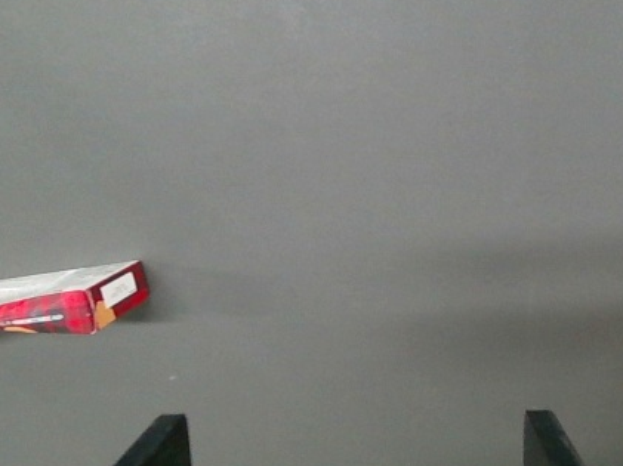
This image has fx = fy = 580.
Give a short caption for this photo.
Red box on a grey surface
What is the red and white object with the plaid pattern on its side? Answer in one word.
Box
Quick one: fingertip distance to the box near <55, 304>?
~43.3 centimeters
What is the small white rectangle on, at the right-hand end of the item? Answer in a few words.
The end of the red box
